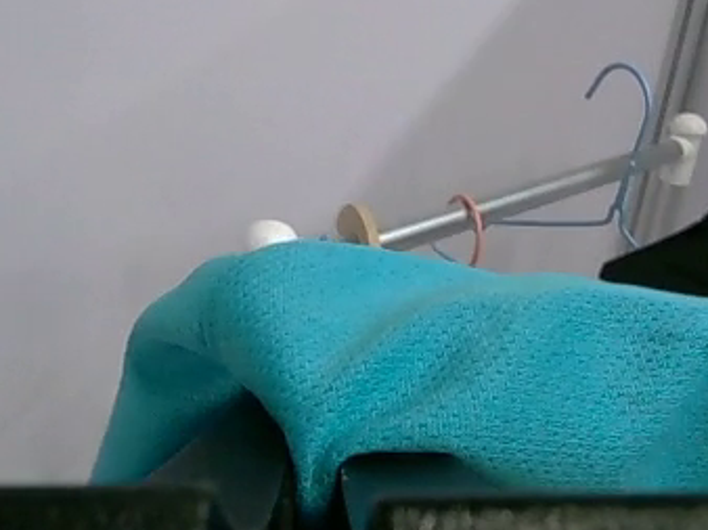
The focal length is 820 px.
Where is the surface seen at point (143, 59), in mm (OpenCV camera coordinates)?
(-172, -168, 659)

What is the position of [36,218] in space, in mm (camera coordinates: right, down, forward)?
(-266, -39, 674)

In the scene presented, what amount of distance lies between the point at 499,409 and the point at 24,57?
24.03 inches

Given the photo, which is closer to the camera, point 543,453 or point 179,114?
point 543,453

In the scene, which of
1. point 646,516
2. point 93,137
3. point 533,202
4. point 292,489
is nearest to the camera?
point 646,516

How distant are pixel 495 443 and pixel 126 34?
0.62m

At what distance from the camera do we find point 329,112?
2.512ft

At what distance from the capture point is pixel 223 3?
0.67 metres

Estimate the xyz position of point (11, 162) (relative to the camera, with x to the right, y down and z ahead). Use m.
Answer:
(-0.275, -0.082, 0.643)

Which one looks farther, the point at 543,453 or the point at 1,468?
the point at 1,468

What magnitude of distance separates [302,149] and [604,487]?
688 millimetres

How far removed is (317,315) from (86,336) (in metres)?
0.69

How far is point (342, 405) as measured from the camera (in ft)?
0.29

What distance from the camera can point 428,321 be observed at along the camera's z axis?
0.326 feet

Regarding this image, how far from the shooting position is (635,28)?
2.976 feet

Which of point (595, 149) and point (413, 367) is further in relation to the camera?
point (595, 149)

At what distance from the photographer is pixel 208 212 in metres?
0.75

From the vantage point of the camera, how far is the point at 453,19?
0.79 metres

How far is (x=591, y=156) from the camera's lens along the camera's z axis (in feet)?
3.15

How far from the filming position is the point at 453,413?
0.305ft

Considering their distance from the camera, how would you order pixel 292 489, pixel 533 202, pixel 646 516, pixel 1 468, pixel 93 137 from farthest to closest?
pixel 1 468
pixel 93 137
pixel 533 202
pixel 292 489
pixel 646 516

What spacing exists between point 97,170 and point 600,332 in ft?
2.08

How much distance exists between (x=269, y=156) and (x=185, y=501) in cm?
73.0
